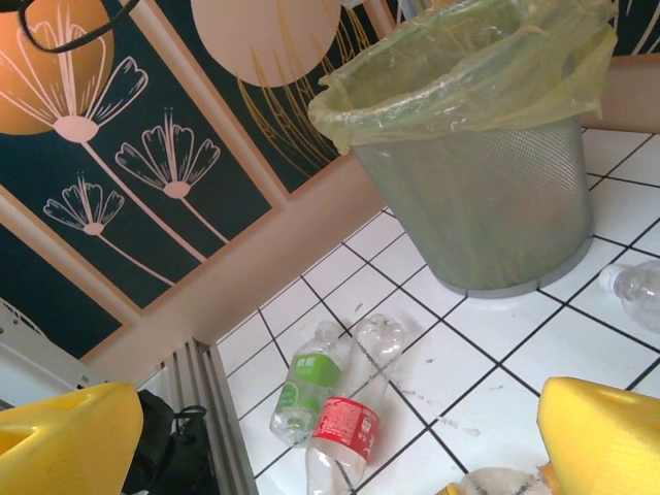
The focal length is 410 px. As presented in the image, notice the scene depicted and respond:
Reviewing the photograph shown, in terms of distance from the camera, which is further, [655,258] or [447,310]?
[447,310]

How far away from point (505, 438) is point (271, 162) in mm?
579

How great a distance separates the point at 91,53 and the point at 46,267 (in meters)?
0.34

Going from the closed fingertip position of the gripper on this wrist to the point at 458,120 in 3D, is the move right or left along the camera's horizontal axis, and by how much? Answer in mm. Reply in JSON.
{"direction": "right", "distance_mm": 103}

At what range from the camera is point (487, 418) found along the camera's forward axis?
39.5 cm

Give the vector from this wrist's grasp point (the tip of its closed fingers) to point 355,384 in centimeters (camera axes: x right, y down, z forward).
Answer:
(3.0, 13.1, 41.6)

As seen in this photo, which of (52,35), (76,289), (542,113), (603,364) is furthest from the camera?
(76,289)

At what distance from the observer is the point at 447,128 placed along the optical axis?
33.9cm

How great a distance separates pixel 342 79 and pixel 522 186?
0.818 ft

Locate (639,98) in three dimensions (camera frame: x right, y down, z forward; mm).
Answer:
(420, -208, 547)

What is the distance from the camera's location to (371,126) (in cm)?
35.6

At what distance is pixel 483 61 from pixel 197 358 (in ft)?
2.17

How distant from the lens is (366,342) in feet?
1.80

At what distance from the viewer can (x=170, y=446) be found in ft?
1.61

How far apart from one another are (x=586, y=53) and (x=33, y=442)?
421 millimetres

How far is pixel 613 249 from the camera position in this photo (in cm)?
46.0

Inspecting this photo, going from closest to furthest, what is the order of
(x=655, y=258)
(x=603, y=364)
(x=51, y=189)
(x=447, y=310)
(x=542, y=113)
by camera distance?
(x=542, y=113) → (x=603, y=364) → (x=655, y=258) → (x=447, y=310) → (x=51, y=189)

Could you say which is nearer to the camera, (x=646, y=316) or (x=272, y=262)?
(x=646, y=316)

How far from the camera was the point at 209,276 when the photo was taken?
0.78m

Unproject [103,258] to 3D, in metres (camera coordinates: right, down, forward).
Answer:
(-0.386, 0.011, 0.691)

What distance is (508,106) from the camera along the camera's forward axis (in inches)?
12.92

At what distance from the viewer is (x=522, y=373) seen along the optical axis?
16.11 inches

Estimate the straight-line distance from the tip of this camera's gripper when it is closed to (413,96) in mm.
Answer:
292

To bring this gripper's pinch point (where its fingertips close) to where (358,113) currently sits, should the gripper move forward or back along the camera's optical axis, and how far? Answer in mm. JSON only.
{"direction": "forward", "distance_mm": 267}

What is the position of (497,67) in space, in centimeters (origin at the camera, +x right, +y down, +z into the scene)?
(12.8, -14.1, 30.9)

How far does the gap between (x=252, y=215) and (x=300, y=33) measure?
33.2 centimetres
